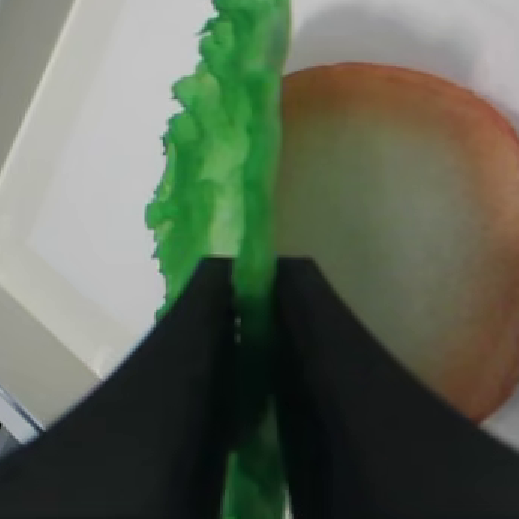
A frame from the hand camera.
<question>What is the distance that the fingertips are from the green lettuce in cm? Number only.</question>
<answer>2.0</answer>
